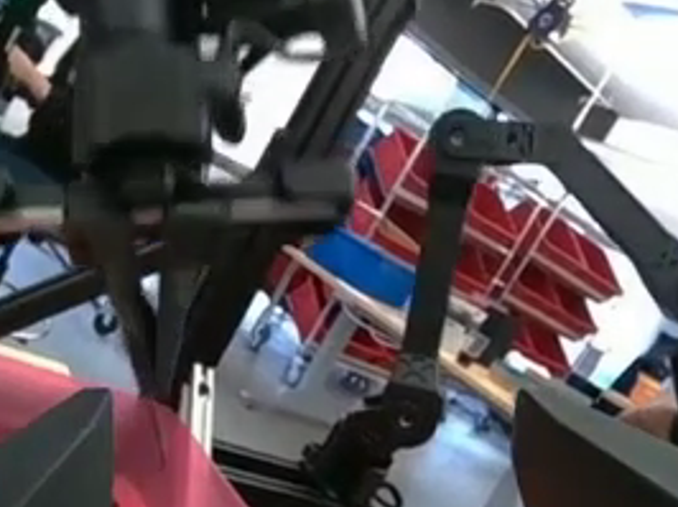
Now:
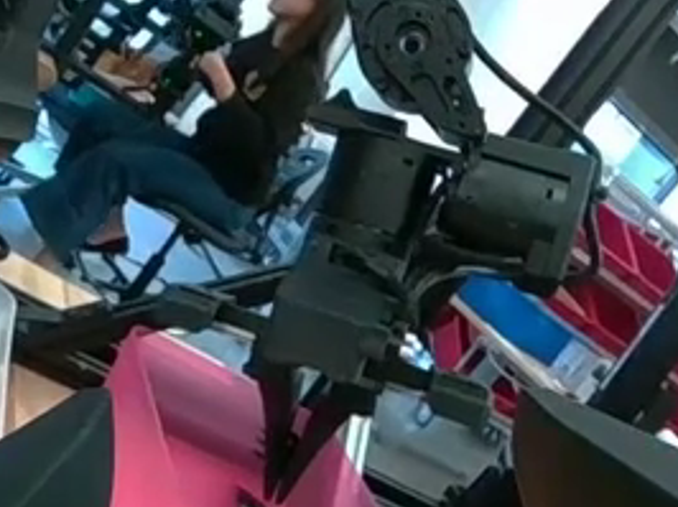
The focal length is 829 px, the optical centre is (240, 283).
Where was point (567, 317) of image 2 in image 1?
[408, 258]
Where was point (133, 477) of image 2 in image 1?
out of view
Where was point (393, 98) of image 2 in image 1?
moved
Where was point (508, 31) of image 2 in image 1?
out of view
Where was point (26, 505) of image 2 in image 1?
on the gripper
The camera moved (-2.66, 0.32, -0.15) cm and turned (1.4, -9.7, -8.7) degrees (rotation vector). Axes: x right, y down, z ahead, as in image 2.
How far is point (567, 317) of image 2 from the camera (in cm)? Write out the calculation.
Match in image 1: (408, 258)
Lens distortion: small
Corrected for the turn = (408, 258) rotated by (-1.4, 9.7, 8.7) degrees = (561, 316)
Shift in x = 561 - 567 = -6 px, too small to triangulate
Depth by eye: about 364.5 cm
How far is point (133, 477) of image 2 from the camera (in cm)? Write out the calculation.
Match in image 1: out of view, so can't triangulate
Depth by eye: about 45.3 cm
